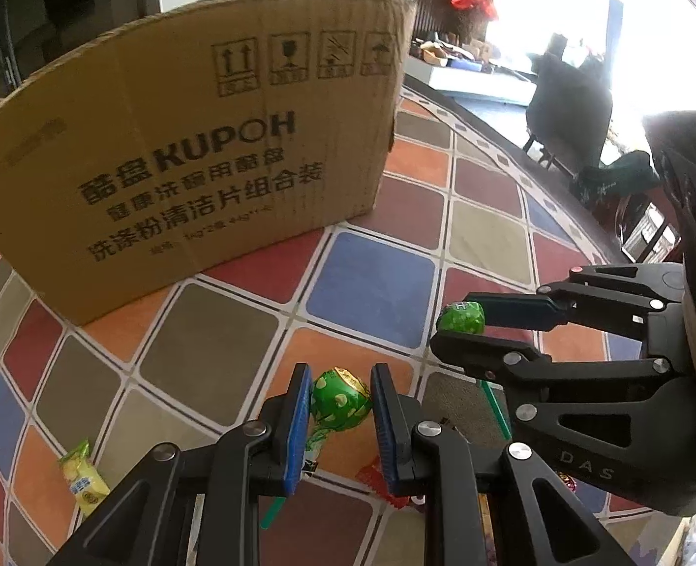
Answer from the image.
Q1. Depth order question: does point (239, 522) come after point (100, 194) going away from the camera?
1: Yes 2: No
A1. 2

Q2. What is the depth value of point (106, 144)?
1: 8.1cm 2: 17.5cm
A2. 1

Q3. Is point (203, 376) less than 10cm away from where the picture was taken?
1: No 2: Yes
A3. 1

Q4. Which sits further from the lens, point (426, 383) or point (242, 49)?
1: point (426, 383) 2: point (242, 49)
A4. 1

Q5. How far from the camera would you say point (166, 150) is?
1: 14.8cm 2: 21.8cm 3: 10.1cm
A5. 3

